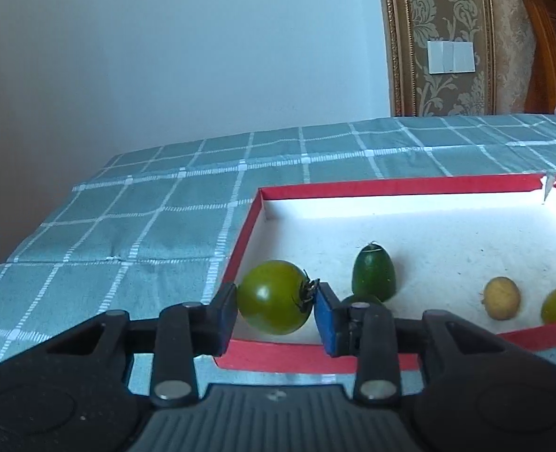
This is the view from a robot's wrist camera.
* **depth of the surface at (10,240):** 79.1cm
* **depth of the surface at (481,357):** 6.6cm
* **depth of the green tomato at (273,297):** 13.6cm
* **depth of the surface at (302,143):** 54.9cm
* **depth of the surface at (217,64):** 73.4cm
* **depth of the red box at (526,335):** 15.3cm
